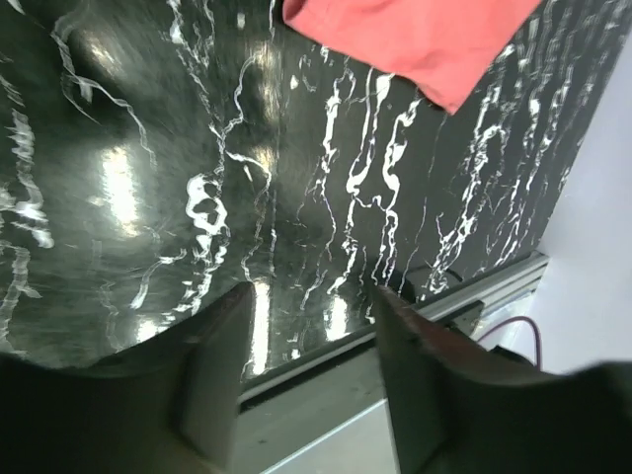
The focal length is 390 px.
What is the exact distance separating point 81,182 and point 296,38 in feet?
0.489

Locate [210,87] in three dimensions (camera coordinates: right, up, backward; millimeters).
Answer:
(-61, 87, -218)

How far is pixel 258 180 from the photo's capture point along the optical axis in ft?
0.868

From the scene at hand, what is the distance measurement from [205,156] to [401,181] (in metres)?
0.189

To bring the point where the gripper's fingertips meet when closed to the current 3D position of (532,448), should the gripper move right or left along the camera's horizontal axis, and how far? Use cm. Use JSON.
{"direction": "right", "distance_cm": 3.0}

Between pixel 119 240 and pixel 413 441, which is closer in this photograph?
pixel 413 441

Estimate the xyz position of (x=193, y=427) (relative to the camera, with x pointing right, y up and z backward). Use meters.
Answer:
(-0.027, -0.041, -0.083)

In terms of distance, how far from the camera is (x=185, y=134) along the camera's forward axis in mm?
222

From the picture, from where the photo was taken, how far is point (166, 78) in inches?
7.97

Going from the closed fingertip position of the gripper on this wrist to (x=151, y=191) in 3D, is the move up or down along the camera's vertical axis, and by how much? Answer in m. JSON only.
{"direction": "up", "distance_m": 0.048}

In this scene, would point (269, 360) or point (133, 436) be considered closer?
point (133, 436)

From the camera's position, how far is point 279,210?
0.288 metres

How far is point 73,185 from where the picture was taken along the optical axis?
199mm

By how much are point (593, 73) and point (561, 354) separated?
0.505m

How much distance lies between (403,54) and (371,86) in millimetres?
30

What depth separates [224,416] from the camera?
0.111 meters

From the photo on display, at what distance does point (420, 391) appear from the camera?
0.292 ft

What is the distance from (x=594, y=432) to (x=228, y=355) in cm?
9.5

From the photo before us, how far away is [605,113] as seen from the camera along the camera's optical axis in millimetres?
569

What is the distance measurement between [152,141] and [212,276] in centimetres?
10.5

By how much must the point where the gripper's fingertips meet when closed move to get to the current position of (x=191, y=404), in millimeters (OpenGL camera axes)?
(-25, -16, 68)

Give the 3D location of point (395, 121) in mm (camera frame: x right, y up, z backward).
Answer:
(64, 98, -316)

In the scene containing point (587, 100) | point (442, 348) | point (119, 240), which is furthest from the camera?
point (587, 100)

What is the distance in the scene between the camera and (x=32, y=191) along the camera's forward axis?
0.622 feet

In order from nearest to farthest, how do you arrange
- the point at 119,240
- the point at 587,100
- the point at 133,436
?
1. the point at 133,436
2. the point at 119,240
3. the point at 587,100

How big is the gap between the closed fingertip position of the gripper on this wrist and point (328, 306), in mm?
232

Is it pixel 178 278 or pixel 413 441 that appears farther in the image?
pixel 178 278
